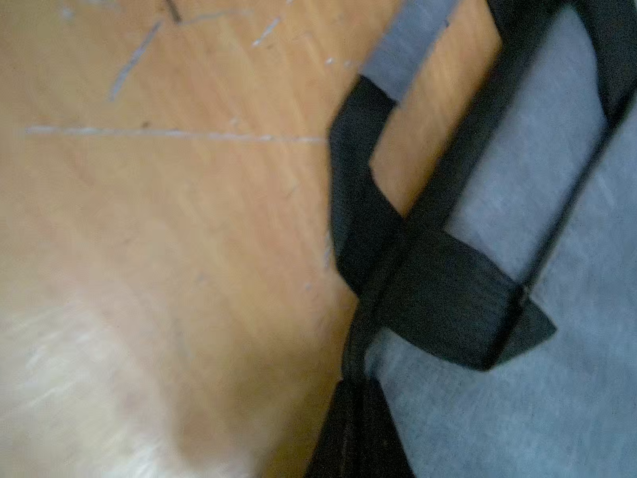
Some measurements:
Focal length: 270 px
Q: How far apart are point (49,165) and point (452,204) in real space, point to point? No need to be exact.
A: 13 centimeters
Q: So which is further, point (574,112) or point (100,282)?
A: Point (574,112)
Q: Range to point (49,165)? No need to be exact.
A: 8 centimeters
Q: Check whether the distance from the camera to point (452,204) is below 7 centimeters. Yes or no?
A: No
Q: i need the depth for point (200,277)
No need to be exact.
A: 9 centimeters
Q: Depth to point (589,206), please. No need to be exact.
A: 10 centimeters
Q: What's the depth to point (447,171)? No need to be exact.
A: 10 centimeters
